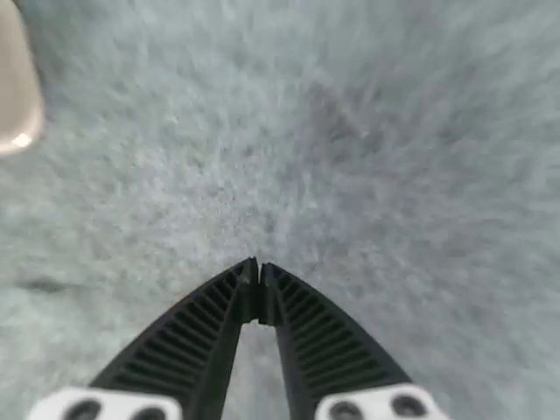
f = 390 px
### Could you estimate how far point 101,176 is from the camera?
185mm

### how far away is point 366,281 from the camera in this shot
187mm

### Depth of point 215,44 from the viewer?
177mm

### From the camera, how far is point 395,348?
191mm

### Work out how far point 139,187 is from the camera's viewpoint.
185mm

